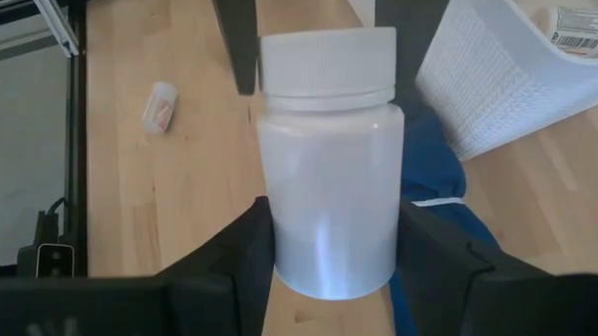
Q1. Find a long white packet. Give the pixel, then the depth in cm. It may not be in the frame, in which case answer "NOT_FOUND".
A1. NOT_FOUND

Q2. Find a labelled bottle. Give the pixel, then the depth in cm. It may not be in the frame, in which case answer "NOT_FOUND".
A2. (575, 24), 33.3 cm

